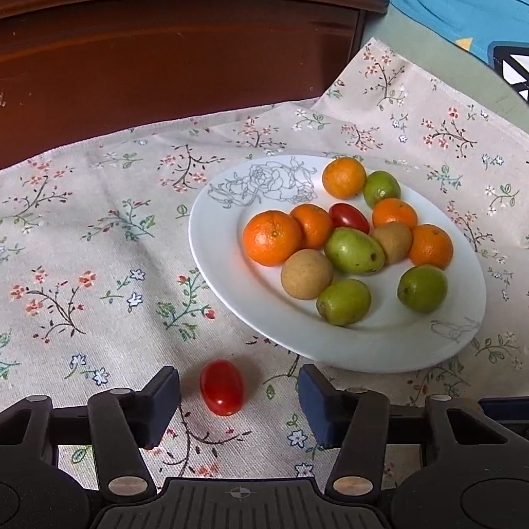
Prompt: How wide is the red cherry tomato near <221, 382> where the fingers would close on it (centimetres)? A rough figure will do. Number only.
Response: 2

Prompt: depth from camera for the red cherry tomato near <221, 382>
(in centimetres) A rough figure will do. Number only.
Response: 16

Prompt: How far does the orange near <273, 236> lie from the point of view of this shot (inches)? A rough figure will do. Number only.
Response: 8

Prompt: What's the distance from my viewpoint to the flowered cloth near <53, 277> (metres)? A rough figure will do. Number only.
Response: 0.21

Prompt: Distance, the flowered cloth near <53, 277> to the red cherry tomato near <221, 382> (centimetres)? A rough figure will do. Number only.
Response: 12

